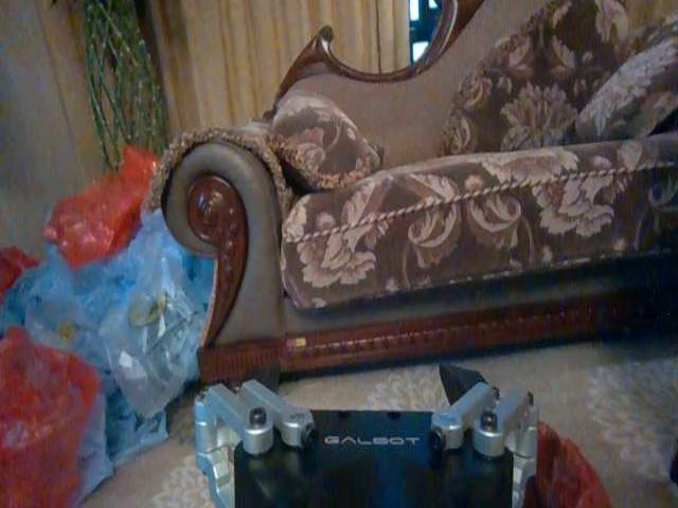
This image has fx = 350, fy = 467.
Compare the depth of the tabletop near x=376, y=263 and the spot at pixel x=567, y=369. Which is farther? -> No tabletop in view, so I can't say.
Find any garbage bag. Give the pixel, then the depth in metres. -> x=561, y=477, 0.468 m
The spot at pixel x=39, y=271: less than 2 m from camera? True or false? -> True
